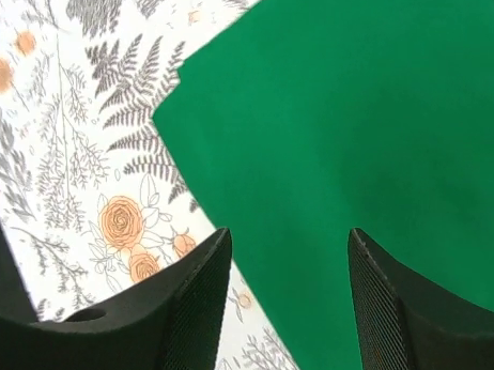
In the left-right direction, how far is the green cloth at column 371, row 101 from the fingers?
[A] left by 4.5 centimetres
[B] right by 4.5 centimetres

B

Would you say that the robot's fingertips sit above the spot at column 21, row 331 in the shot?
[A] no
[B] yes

B

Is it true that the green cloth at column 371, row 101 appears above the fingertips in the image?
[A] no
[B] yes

B

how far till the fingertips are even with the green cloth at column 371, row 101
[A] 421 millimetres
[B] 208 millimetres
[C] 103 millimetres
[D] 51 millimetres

C

